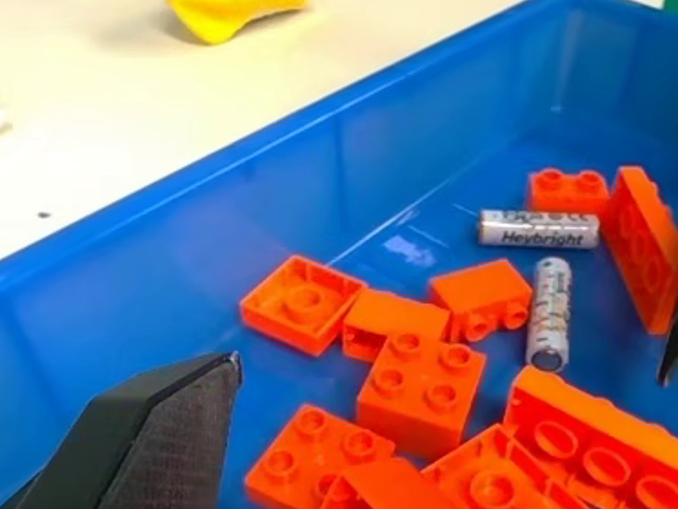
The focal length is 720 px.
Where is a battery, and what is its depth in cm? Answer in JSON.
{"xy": [502, 228], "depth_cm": 26.9}
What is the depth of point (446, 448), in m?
0.20
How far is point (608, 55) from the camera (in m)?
0.34
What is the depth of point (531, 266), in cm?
27.0
